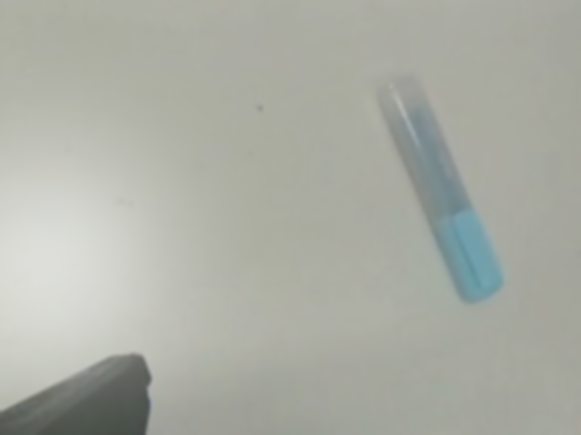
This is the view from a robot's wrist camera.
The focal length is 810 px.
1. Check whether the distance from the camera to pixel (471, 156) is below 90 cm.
Yes
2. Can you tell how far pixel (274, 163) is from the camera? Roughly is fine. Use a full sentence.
Measured from the camera, pixel (274, 163) is 38 cm away.
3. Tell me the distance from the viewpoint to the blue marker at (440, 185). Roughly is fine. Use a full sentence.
The camera depth at the blue marker at (440, 185) is 40 cm.
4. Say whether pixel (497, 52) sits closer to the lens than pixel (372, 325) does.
No
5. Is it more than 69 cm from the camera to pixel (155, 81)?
No
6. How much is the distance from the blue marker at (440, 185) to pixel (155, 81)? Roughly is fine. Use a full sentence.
The estimated distance from pixel (155, 81) to the blue marker at (440, 185) is 14 cm.
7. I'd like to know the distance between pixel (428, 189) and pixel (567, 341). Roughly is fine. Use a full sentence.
The Euclidean distance from pixel (428, 189) to pixel (567, 341) measures 12 cm.
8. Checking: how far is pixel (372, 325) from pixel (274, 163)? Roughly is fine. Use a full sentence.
Pixel (372, 325) and pixel (274, 163) sit about 9 cm from each other.
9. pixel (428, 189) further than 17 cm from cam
Yes
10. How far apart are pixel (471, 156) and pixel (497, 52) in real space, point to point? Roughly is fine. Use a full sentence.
Measured in 3D, the distance from pixel (471, 156) to pixel (497, 52) is 6 cm.
